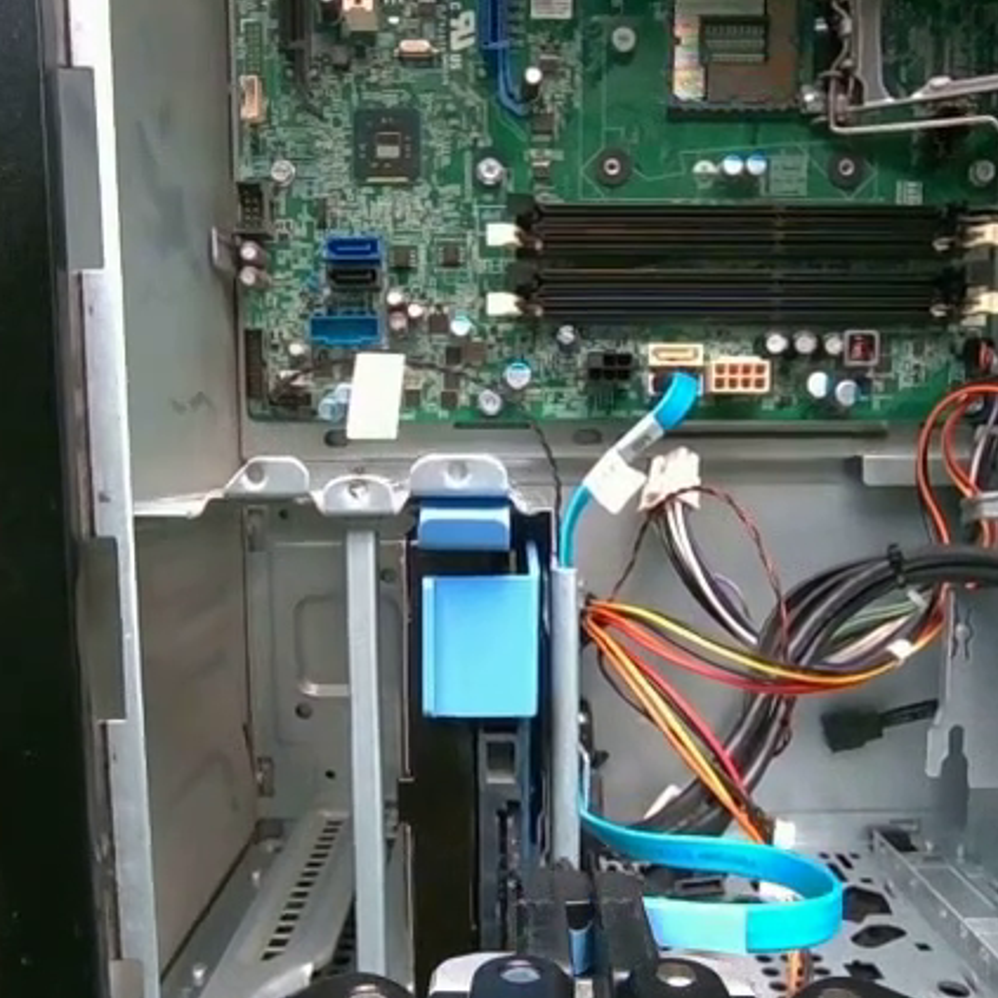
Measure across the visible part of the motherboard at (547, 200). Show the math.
True size ≈ 24.0 cm
Opposite edges: (239, 200), (996, 200)
Size in pixels = 996 − 239 = 757 px
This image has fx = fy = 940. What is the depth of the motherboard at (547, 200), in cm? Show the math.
Distance from the camera = focal length × true size / size in pixels = 940 × 24.0 / 757 = 29.8 cm
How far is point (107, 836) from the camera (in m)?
0.162
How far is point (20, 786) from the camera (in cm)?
15.5
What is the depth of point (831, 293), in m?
0.296
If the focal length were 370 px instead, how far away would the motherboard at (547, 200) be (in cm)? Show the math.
Distance from the camera = focal length × true size / size in pixels = 370 × 24.0 / 757 = 11.7 cm
